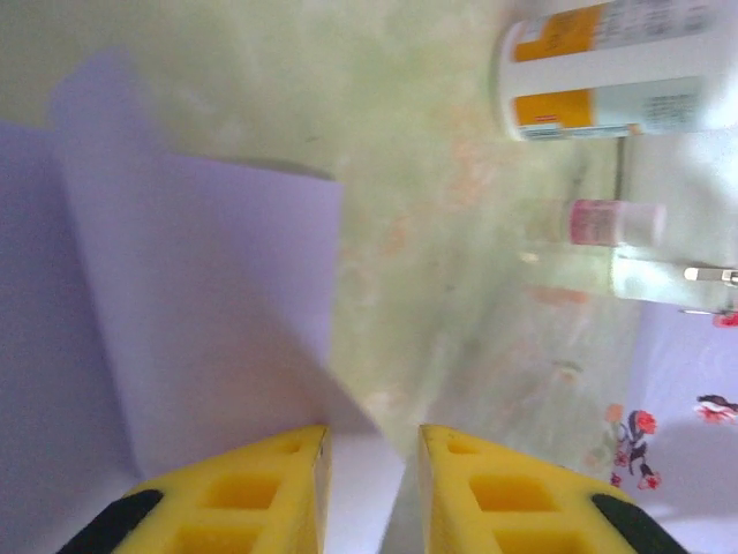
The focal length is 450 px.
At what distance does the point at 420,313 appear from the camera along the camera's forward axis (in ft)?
0.556

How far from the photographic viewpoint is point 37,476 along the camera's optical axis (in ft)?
0.259

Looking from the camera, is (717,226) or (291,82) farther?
(717,226)

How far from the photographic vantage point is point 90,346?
83 millimetres

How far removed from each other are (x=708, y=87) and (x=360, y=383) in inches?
5.92

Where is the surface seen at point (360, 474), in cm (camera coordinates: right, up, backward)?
(-0.3, -6.7, -15.3)

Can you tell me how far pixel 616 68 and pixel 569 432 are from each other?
0.305 m

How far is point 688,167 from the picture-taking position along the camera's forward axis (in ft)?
1.172

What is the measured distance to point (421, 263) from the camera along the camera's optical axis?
16.6 centimetres

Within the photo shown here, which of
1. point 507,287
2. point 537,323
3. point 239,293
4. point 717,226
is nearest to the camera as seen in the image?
point 239,293

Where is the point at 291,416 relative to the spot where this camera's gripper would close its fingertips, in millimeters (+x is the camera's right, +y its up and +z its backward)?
(-23, -9, -29)

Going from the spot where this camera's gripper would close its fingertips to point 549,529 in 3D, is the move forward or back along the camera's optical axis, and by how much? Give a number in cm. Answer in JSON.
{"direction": "back", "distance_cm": 3.8}

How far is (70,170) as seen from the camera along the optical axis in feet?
0.252

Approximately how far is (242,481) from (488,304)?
0.164m

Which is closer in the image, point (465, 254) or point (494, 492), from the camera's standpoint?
point (494, 492)

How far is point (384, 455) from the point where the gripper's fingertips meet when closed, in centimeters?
7.6

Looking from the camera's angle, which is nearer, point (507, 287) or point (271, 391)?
point (271, 391)

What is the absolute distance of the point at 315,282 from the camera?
125mm

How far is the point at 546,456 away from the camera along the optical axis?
0.329 meters

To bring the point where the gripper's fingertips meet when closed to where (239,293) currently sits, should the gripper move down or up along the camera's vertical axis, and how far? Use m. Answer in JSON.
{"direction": "up", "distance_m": 0.026}

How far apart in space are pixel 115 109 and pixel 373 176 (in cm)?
7.4

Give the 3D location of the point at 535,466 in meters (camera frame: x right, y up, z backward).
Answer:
(0.027, -0.030, -0.072)

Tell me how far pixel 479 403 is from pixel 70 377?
18.3cm

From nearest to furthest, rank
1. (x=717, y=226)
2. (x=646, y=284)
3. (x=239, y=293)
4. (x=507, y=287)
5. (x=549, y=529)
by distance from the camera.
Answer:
(x=549, y=529) < (x=239, y=293) < (x=507, y=287) < (x=717, y=226) < (x=646, y=284)

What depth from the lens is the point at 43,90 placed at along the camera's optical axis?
0.072m

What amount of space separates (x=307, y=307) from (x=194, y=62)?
0.064 meters

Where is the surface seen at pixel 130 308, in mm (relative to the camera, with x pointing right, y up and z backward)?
(-46, -6, -87)
